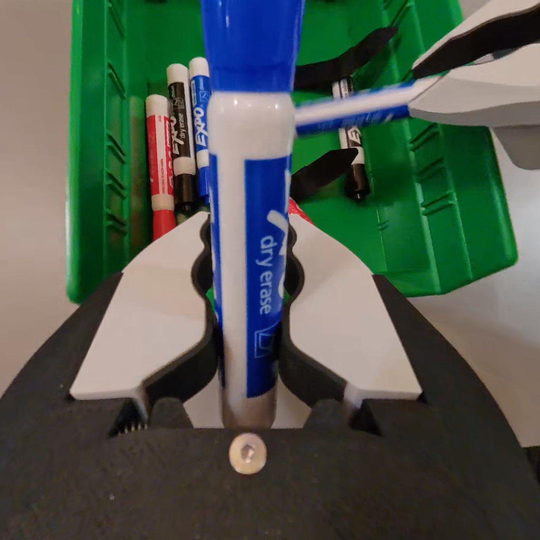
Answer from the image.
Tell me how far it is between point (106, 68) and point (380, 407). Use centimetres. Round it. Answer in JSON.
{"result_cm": 21}

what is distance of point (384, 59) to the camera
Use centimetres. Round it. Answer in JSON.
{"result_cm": 23}

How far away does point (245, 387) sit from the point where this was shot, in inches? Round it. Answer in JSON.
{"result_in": 3}

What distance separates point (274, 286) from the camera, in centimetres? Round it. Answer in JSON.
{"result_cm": 7}

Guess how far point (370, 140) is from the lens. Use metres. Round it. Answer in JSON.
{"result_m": 0.26}

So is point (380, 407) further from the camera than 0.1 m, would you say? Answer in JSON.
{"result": false}

